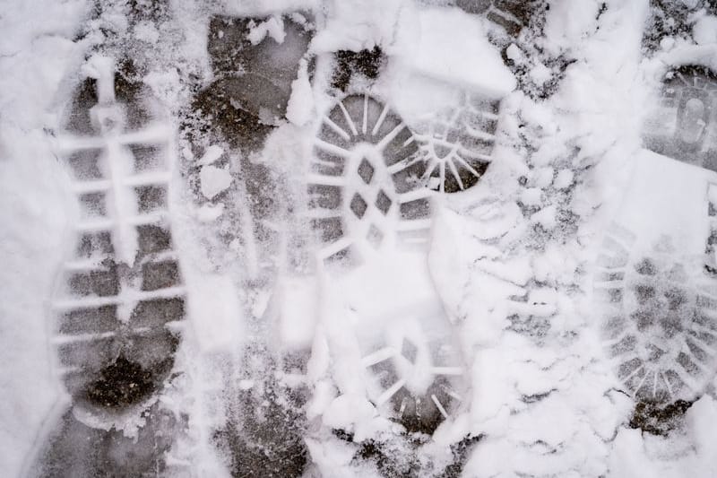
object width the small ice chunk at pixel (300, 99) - 0.020m
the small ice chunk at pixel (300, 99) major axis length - 0.057m
